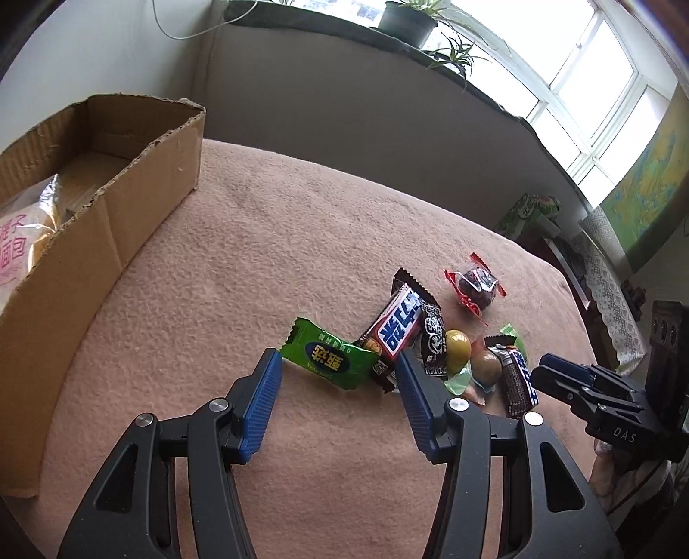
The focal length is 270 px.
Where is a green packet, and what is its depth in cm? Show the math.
Position in the image: (345, 363)
Edges: (289, 334), (368, 375)
Size in pixels = √((368 − 289)² + (375 − 334)²) = 89 px
Real size ≈ 4.6 cm
Distance from the camera = focal length × real size ÷ size in pixels = 270 × 4.6 ÷ 89 = 14.0 cm
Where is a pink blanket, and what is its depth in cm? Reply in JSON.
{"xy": [276, 239], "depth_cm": 17.4}
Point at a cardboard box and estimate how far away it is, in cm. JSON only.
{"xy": [128, 179], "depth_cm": 8.5}
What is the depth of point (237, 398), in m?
0.080
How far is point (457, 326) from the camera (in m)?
0.194
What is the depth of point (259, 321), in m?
0.137
